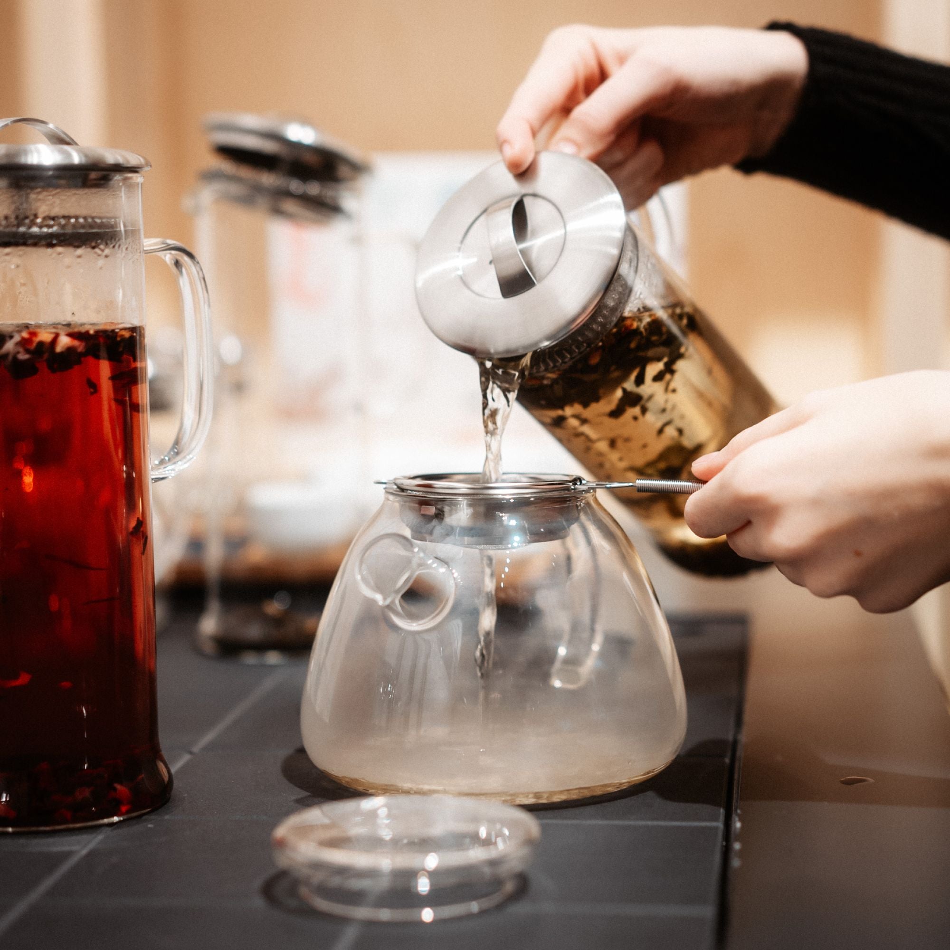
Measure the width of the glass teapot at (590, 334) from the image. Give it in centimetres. Roughly 8.8 centimeters.
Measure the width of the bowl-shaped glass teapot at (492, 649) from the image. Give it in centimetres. Roughly 15.5 centimeters.
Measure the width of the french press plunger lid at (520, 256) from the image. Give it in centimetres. Roughly 10.3 centimeters.
